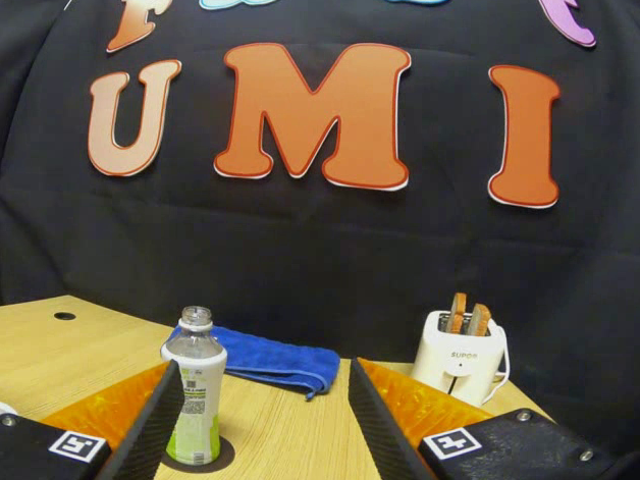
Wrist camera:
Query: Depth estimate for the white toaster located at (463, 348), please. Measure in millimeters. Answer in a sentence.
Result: The estimated depth of the white toaster located at (463, 348) from the camera is 341 mm.
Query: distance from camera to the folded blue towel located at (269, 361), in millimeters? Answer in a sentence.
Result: In this image, the depth of the folded blue towel located at (269, 361) is roughly 493 mm.
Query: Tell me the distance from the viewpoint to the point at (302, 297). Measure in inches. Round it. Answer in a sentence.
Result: The distance from the camera to the point at (302, 297) is 22 in.
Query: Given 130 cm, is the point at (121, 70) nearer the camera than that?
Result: Yes
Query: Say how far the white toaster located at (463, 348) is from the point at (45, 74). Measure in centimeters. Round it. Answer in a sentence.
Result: The real-world distance between the white toaster located at (463, 348) and the point at (45, 74) is approximately 120 cm.
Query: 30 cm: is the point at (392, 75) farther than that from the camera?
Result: Yes
